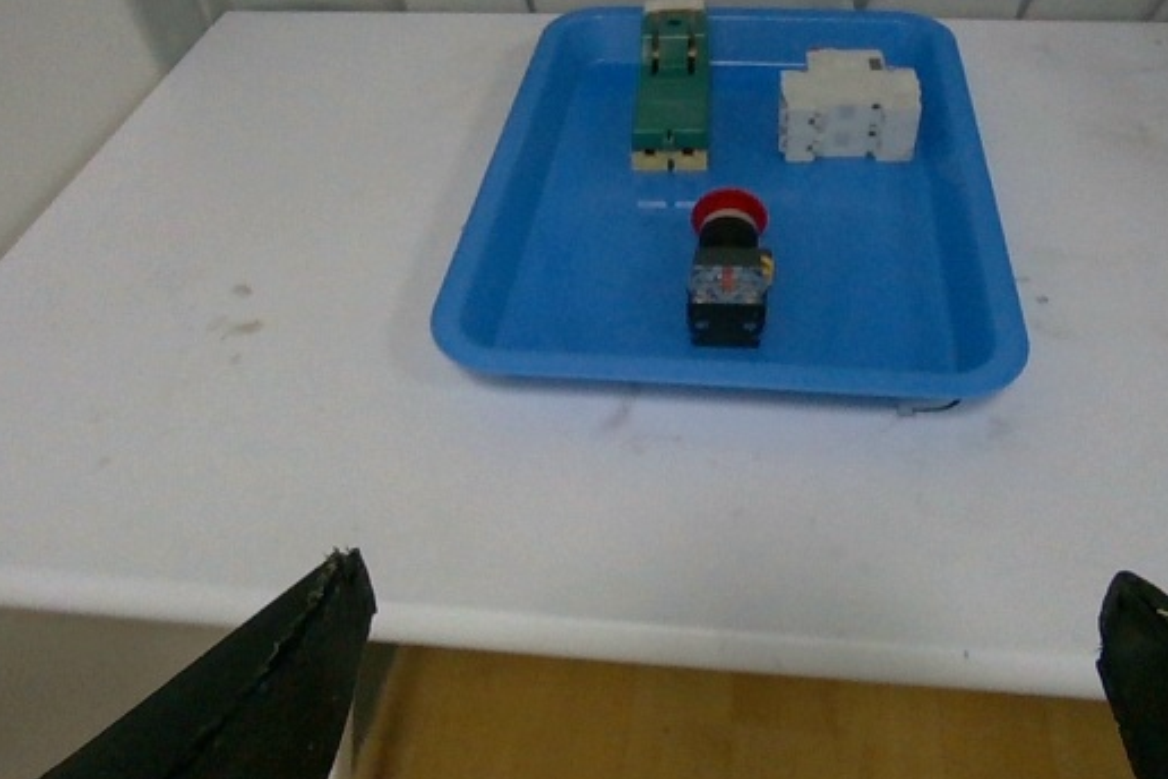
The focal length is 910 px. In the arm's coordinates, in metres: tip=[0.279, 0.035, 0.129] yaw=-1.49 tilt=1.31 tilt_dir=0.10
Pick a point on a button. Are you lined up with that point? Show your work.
Button: at (730, 266)
Spot straight below the gripper: below the image
Offset right in the image ~ 0.024 m
Offset up in the image ~ 0.277 m
Image right, in the arm's axes = (cos(yaw), sin(yaw)) = (cos(-1.49), sin(-1.49)) = (0.081, -0.997)
Image up, in the arm's axes = (-sin(yaw), cos(yaw)) = (0.997, 0.081)
Move = offset right * image right + offset up * image up = 0.024 * (0.081, -0.997) + 0.277 * (0.997, 0.081) = (0.278, -0.001) m
Target = tip + move = (0.279, 0.035) + (0.278, -0.001) = (0.557, 0.034) m
Distance to move = sqrt(0.278**2 + (-0.001)**2) = 0.278 m
Lined up (within 0.02 m)? 0.278 >= 0.02, so no
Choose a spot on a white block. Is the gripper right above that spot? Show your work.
White block: at (849, 114)
Spot straight below the gripper: below the image
Offset right in the image ~ 0.099 m
Offset up in the image ~ 0.401 m
Image right, in the arm's axes = (cos(yaw), sin(yaw)) = (cos(-1.49), sin(-1.49)) = (0.081, -0.997)
Image up, in the arm's axes = (-sin(yaw), cos(yaw)) = (0.997, 0.081)
Move = offset right * image right + offset up * image up = 0.099 * (0.081, -0.997) + 0.401 * (0.997, 0.081) = (0.408, -0.066) m
Target = tip + move = (0.279, 0.035) + (0.408, -0.066) = (0.687, -0.031) m
Distance to move = sqrt(0.408**2 + (-0.066)**2) = 0.413 m
Lined up (within 0.02 m)? 0.413 >= 0.02, so no
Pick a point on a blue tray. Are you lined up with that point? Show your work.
Blue tray: at (553, 270)
Spot straight below the gripper: below the image
Offset right in the image ~ -0.064 m
Offset up in the image ~ 0.314 m
Image right, in the arm's axes = (cos(yaw), sin(yaw)) = (cos(-1.49), sin(-1.49)) = (0.081, -0.997)
Image up, in the arm's axes = (-sin(yaw), cos(yaw)) = (0.997, 0.081)
Move = offset right * image right + offset up * image up = -0.064 * (0.081, -0.997) + 0.314 * (0.997, 0.081) = (0.308, 0.089) m
Target = tip + move = (0.279, 0.035) + (0.308, 0.089) = (0.587, 0.124) m
Distance to move = sqrt(0.308**2 + 0.089**2) = 0.321 m
Lined up (within 0.02 m)? 0.321 >= 0.02, so no
